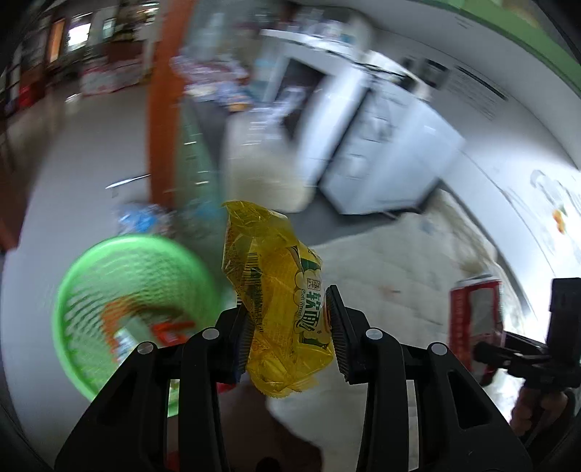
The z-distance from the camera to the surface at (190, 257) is 12.3 inches.
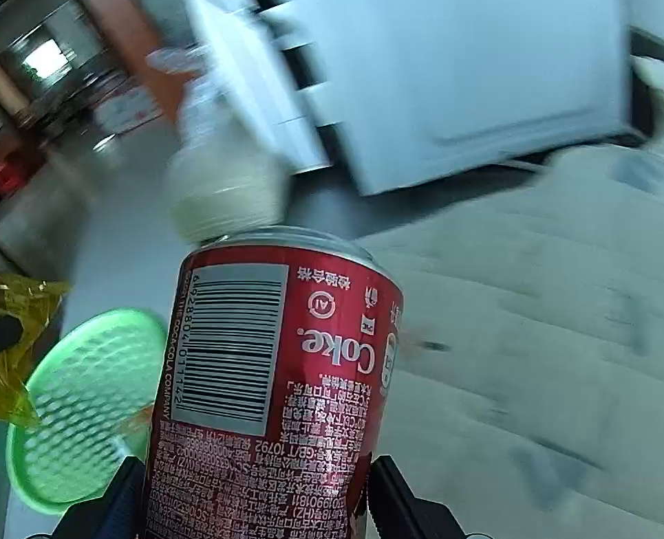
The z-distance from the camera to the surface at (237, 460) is 3.1 inches.
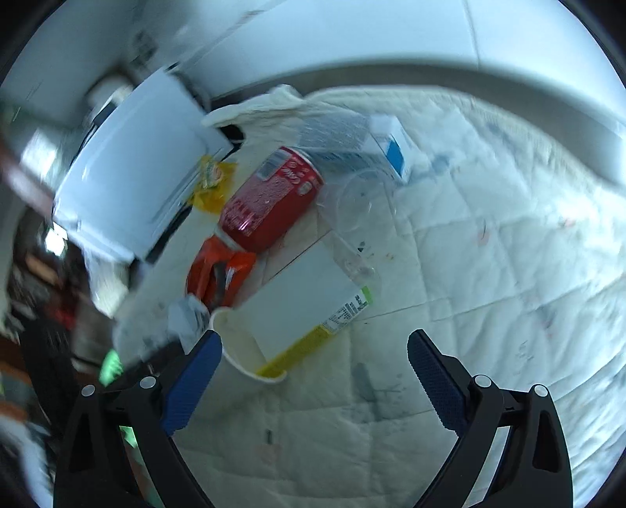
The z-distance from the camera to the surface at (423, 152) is 8.0 inches.
